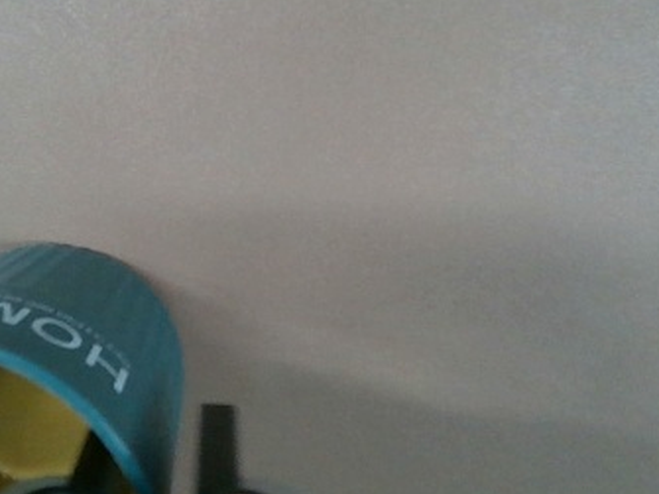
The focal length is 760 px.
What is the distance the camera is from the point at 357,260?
0.224 m

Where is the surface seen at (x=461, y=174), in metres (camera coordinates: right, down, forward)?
(0.037, -0.021, 0.223)

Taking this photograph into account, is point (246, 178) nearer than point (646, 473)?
Yes

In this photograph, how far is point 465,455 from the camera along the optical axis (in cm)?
23.9

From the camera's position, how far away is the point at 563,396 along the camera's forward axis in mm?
239

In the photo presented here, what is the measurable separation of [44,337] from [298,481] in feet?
0.382

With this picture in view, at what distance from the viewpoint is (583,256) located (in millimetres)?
232

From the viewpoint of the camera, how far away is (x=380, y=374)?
231 millimetres

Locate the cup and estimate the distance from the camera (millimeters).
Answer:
(10, 349), 129 millimeters

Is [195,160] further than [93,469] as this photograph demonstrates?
Yes

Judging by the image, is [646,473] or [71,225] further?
[646,473]

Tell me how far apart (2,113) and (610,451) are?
203 millimetres

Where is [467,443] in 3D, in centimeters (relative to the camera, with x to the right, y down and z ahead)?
(4.0, 5.7, 23.8)

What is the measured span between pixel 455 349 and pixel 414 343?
1.2 centimetres

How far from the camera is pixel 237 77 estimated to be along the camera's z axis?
20.9cm

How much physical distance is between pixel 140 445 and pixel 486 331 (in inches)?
4.86

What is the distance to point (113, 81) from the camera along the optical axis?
20.5cm

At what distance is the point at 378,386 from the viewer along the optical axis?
0.760ft
